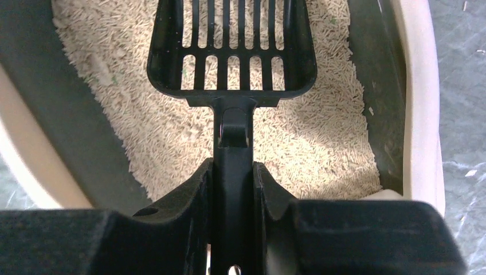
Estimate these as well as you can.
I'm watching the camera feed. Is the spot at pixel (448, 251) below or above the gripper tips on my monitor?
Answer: below
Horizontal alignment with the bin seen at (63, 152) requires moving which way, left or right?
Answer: left
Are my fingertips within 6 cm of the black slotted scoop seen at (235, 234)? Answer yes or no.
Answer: yes
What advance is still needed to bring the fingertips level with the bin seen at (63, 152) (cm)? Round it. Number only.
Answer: 3
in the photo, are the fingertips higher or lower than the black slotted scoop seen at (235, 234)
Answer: higher
